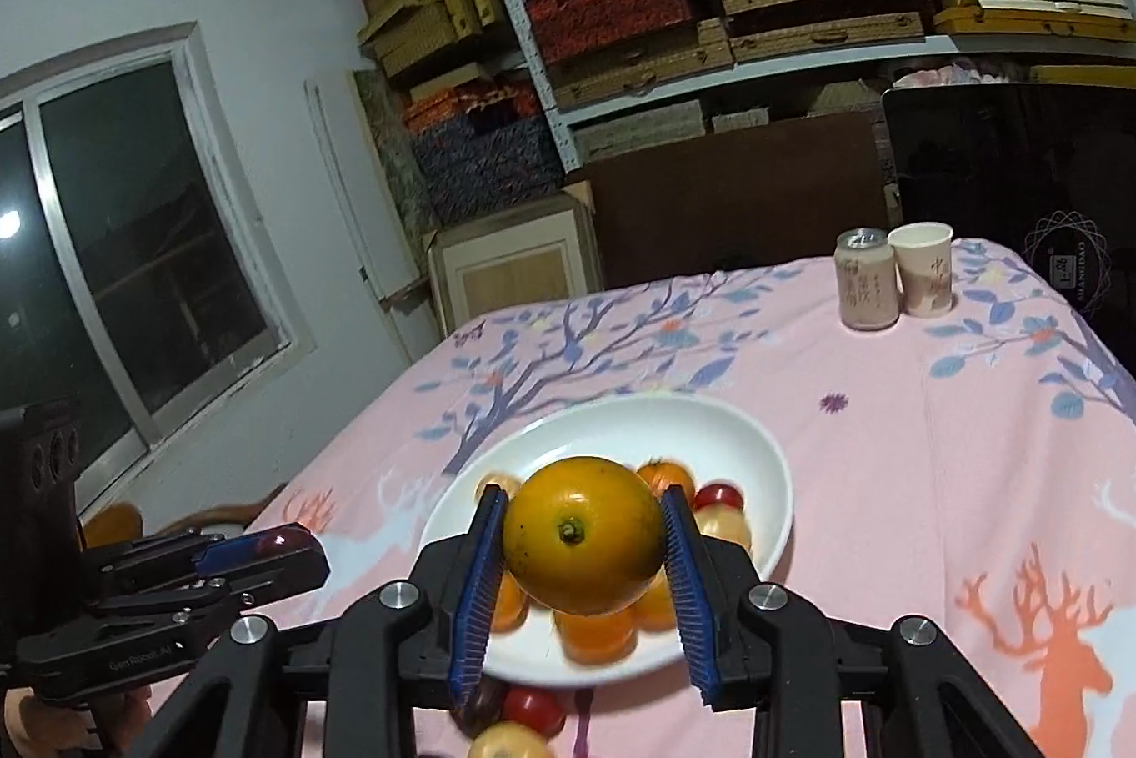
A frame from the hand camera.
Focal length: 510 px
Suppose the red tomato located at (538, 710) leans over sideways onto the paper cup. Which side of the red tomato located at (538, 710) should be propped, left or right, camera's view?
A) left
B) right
B)
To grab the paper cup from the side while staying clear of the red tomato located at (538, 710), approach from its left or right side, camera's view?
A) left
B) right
B)
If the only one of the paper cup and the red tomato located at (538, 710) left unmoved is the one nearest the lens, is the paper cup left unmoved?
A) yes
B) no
B)
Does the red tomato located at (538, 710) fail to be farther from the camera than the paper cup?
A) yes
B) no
A)
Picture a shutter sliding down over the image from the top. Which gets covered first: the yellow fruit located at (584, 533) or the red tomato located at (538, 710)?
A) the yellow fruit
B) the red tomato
A)
